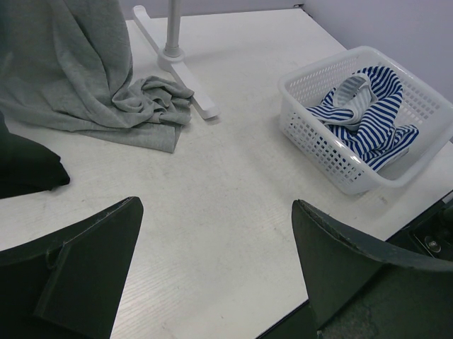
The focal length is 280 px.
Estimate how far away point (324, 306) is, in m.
0.10
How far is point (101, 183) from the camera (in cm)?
41.3
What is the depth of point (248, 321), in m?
0.35
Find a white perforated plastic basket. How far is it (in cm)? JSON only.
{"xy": [425, 109], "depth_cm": 60.5}
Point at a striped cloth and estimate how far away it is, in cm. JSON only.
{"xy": [359, 109], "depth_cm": 48.9}
